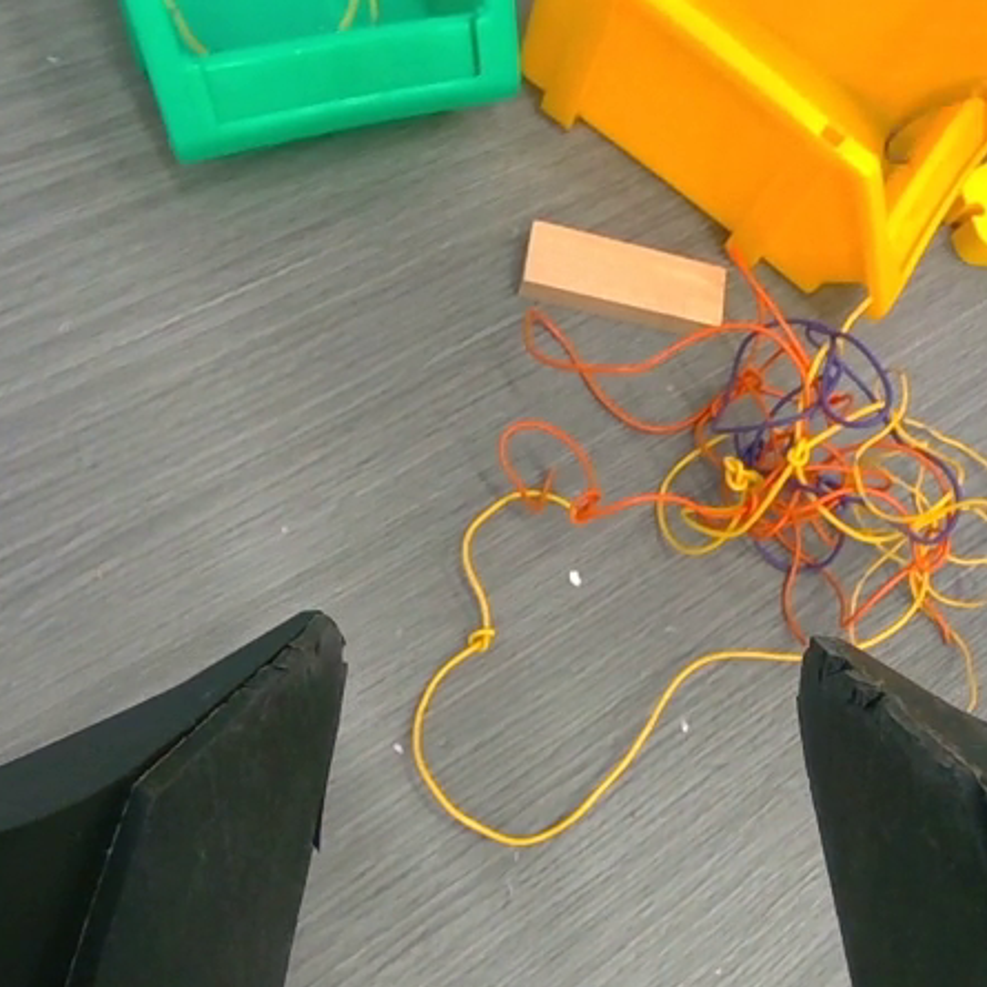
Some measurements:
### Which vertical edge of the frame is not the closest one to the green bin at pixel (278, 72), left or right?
right

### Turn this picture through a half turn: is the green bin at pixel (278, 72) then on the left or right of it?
right

